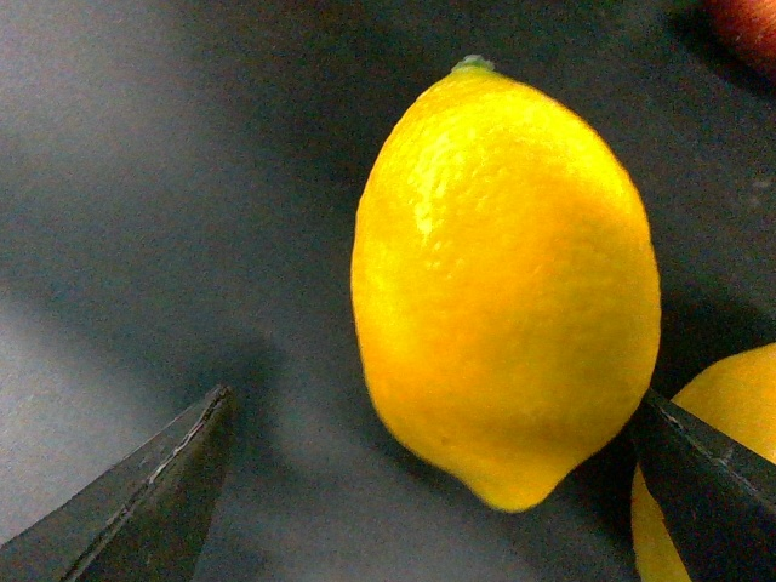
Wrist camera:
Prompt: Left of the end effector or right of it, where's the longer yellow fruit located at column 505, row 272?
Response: Pretty sure it's right.

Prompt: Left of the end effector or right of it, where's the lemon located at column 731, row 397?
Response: Pretty sure it's right.

